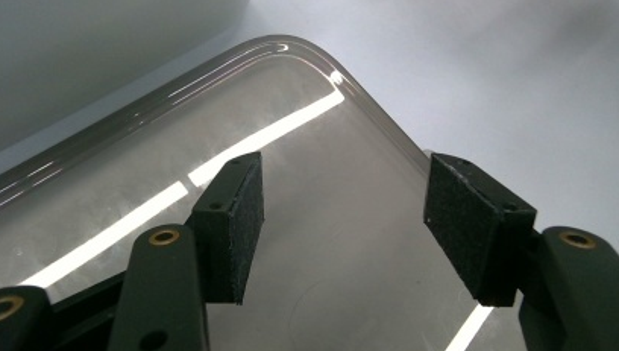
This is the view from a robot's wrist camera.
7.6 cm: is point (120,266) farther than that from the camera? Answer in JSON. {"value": true}
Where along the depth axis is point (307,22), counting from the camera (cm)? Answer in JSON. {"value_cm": 17.7}
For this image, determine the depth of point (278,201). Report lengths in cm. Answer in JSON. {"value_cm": 14.0}
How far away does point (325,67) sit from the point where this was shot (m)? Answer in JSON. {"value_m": 0.170}
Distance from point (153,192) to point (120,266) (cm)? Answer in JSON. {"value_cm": 2.9}
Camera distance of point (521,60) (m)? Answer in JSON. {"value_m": 0.211}
